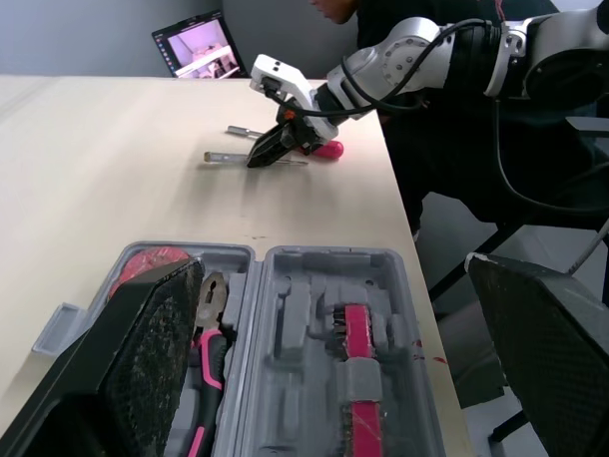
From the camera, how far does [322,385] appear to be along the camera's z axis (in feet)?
0.85

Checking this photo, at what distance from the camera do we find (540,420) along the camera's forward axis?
74 millimetres

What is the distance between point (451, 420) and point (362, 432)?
0.07 meters

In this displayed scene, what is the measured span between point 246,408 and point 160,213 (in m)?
0.25

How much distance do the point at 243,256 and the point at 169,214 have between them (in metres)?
0.13

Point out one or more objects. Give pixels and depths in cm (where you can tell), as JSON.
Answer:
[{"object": "person", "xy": [380, 5]}, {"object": "pink-striped bit holder", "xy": [359, 375], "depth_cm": 24.7}, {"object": "laptop", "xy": [202, 45], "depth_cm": 98.7}]

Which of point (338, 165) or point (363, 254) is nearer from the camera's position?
point (363, 254)

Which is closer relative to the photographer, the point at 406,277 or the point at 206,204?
the point at 406,277

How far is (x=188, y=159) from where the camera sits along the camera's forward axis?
504 millimetres

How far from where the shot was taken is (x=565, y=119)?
0.76 m

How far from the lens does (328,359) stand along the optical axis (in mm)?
270

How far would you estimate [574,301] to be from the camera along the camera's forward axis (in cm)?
6.8

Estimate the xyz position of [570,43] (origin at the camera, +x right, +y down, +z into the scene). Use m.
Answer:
(0.203, -0.141, 0.298)

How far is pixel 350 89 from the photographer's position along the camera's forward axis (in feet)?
1.31

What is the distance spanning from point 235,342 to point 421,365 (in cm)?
12.5

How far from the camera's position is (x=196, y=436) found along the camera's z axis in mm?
218

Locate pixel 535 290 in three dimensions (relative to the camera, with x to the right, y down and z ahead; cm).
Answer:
(4.4, 1.2, 7.5)

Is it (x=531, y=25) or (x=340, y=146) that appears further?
(x=340, y=146)
